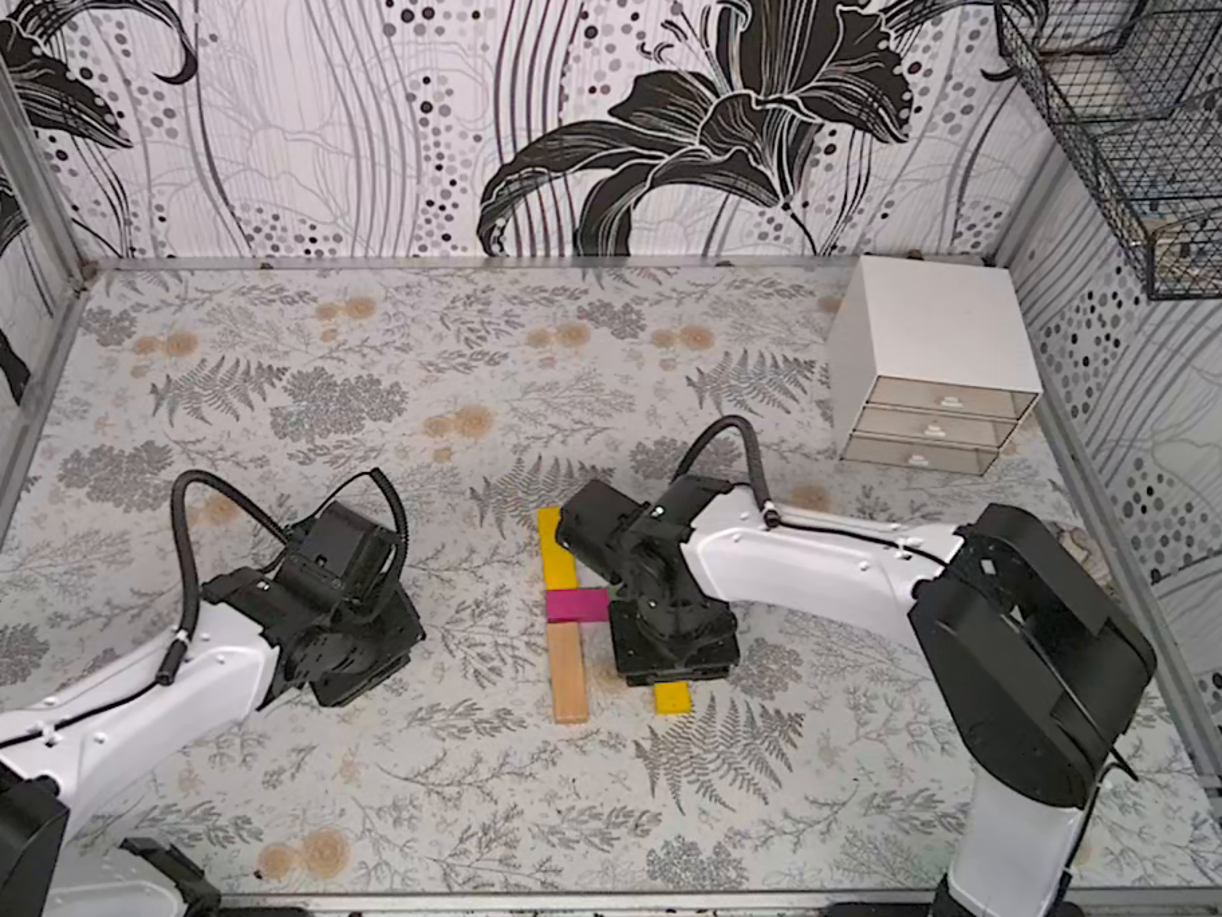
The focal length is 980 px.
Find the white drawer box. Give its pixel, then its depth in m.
(939, 380), 0.922 m
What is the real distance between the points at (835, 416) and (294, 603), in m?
0.680
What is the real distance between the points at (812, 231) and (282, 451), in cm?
71.1
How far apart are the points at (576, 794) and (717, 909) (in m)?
0.138
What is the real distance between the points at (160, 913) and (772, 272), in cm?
94.8
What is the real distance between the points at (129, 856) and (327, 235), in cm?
76.5
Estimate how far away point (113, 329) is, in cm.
117.6
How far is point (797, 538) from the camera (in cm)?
58.8
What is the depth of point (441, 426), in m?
1.077
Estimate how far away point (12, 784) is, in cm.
43.7
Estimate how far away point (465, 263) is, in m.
1.270
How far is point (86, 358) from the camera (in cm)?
114.9
